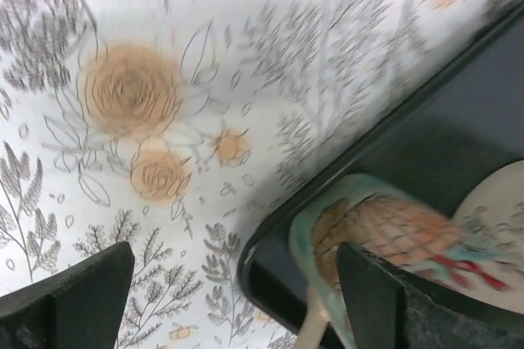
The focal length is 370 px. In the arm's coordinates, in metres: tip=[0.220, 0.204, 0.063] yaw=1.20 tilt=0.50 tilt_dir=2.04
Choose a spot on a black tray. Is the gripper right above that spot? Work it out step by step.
Black tray: pixel (498, 112)
Where the gripper would land: (199, 191)
Offset right in the image ≈ 0.202 m
Offset up in the image ≈ 0.023 m
Image right, in the arm's axes = (cos(yaw), sin(yaw)) = (cos(1.20), sin(1.20)) = (0.362, 0.932)
Image up, in the arm's axes = (-sin(yaw), cos(yaw)) = (-0.932, 0.362)
Move = offset right · image right + offset up · image up = 0.202 · (0.362, 0.932) + 0.023 · (-0.932, 0.362) = (0.052, 0.197) m
New position = tip + move = (0.220, 0.204) + (0.052, 0.197) = (0.272, 0.401) m
Length of the move = √(0.052² + 0.197²) = 0.204 m
Lined up (within 0.02 m)? 0.204 ≥ 0.02, so no
